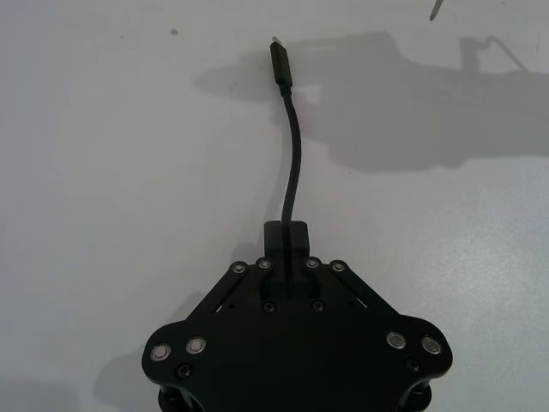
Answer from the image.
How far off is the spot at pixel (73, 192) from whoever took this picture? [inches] Roughly 7.5 inches.
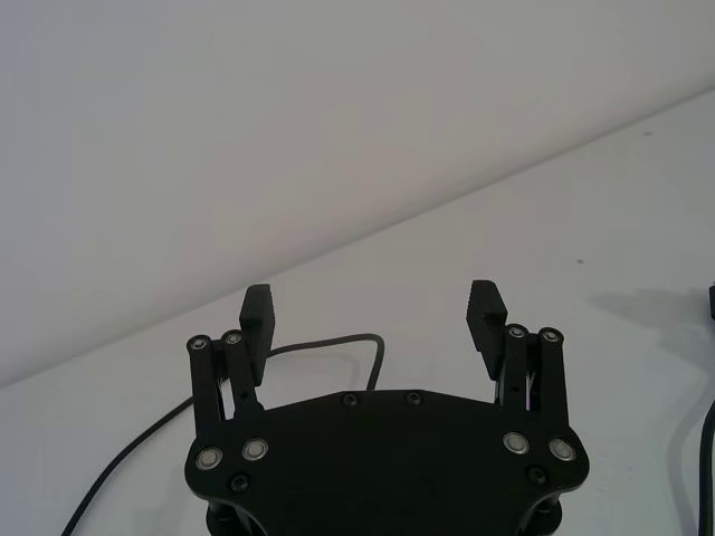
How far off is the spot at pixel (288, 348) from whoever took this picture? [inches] Roughly 15.3 inches.
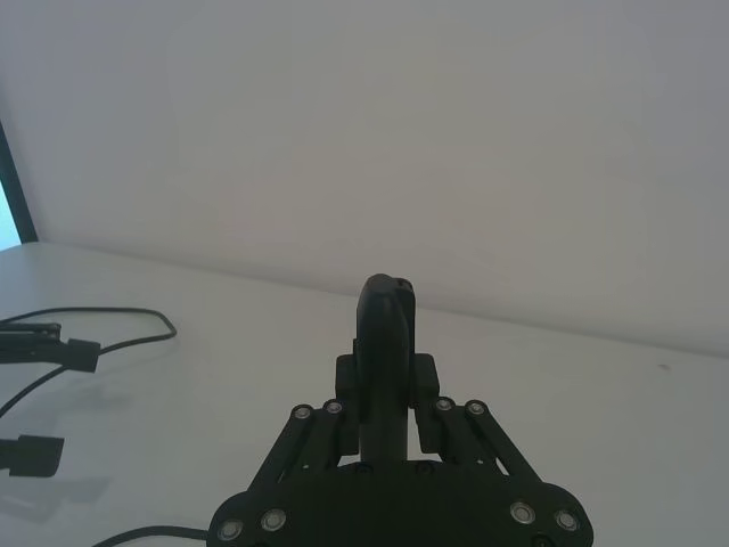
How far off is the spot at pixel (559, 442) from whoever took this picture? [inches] Roughly 13.4 inches.
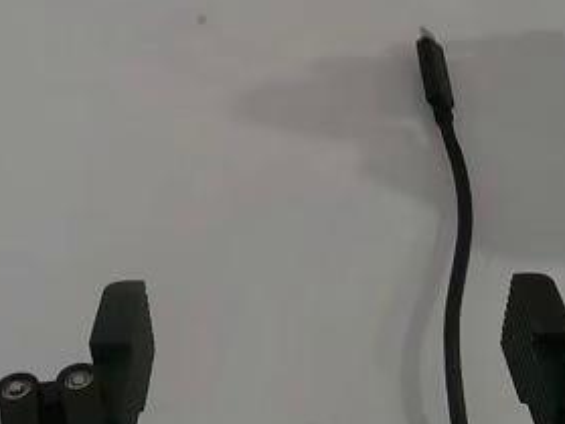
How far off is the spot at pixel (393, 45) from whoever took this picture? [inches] Roughly 13.2 inches.
